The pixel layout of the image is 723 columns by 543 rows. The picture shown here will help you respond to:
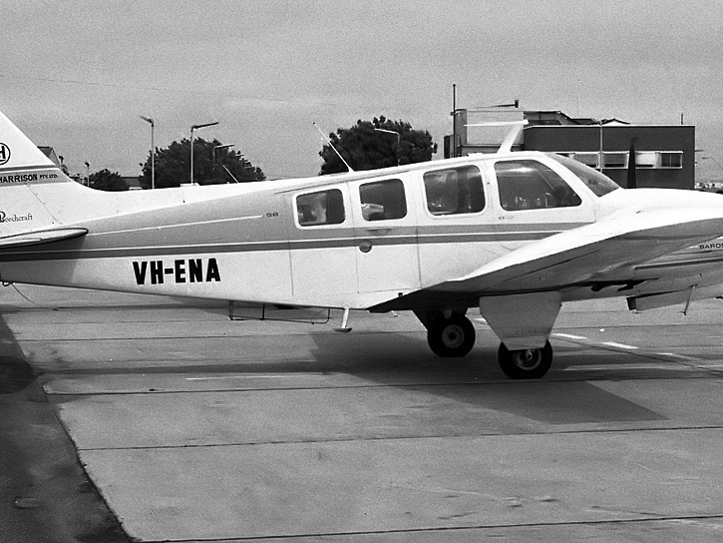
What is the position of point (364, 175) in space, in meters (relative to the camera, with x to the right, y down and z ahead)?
(0.03, -1.05, 11.60)

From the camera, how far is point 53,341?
50.1ft

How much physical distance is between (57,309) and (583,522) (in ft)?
52.7

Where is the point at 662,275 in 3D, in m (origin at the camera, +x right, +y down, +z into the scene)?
(3.30, 0.05, 11.74)

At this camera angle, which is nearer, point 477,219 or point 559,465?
point 559,465

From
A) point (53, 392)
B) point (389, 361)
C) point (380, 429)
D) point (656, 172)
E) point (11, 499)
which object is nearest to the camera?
point (11, 499)

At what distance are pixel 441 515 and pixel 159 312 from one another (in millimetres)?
13950

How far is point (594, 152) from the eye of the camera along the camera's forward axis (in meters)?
68.9

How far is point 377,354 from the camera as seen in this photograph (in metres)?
13.8

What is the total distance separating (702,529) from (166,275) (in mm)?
6723

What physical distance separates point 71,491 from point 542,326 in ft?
18.9

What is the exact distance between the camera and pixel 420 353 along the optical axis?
546 inches

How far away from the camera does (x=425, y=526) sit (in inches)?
243

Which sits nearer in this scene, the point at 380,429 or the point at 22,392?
the point at 380,429

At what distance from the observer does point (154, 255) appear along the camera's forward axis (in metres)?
11.3

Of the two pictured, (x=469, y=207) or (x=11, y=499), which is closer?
(x=11, y=499)

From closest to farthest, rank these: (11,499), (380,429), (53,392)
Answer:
(11,499) → (380,429) → (53,392)

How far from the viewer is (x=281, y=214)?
11491 mm

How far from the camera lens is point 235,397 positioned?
10.5 metres

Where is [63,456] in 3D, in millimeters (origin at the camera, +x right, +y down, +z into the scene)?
(-2233, 1385, 7971)

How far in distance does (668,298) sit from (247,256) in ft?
15.8

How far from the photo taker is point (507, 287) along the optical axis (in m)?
10.9

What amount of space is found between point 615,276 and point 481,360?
233 cm
